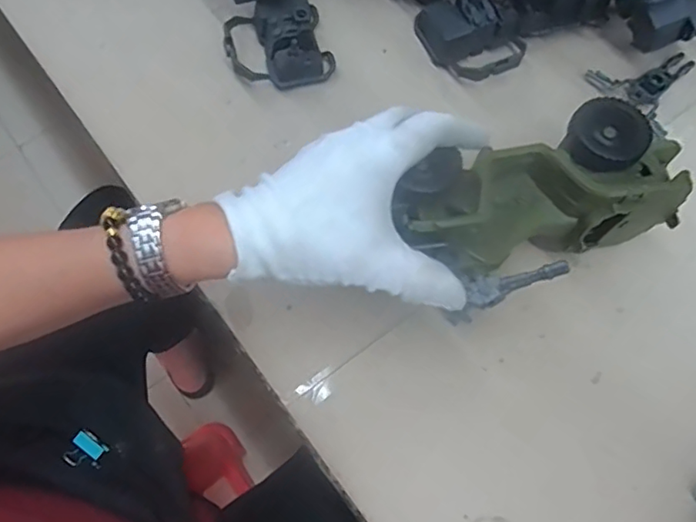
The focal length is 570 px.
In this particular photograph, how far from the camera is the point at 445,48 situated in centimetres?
44.1

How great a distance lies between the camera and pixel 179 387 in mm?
975

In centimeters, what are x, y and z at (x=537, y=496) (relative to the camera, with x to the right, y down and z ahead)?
(11.3, 14.2, 34.5)

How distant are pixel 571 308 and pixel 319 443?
188 millimetres

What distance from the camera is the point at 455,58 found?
1.449 ft

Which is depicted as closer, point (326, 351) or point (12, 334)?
point (12, 334)

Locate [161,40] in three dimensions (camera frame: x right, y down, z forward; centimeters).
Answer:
(-14.3, -16.8, 42.8)

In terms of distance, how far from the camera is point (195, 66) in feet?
1.40

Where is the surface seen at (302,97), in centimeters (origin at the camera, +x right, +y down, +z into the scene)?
(-3.5, -12.2, 42.6)

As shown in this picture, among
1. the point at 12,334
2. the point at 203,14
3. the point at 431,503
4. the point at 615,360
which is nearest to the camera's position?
the point at 12,334

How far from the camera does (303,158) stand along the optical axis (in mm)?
309

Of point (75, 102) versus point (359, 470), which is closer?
point (359, 470)

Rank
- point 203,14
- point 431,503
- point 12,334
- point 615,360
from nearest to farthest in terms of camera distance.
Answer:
point 12,334, point 431,503, point 615,360, point 203,14

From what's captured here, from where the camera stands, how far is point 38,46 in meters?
0.41

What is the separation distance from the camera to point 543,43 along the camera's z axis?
450 mm

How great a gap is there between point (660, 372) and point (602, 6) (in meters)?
0.27

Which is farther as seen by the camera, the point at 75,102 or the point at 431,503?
the point at 75,102

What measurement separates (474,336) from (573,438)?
0.09 m

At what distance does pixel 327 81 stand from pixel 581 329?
251 millimetres

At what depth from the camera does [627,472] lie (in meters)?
0.35

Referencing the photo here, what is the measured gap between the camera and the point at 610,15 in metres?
0.45

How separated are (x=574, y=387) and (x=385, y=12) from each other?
31.1 centimetres

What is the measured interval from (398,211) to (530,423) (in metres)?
0.16
